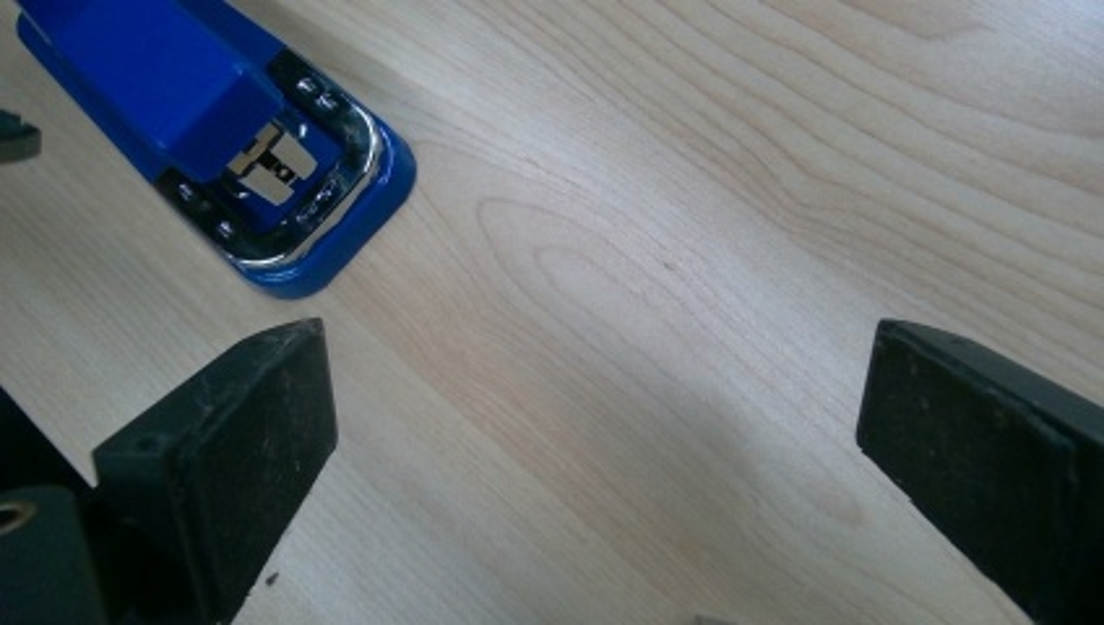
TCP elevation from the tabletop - 3.6 centimeters
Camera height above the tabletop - 14.8 centimeters
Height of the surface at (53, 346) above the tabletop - 0.0 centimeters
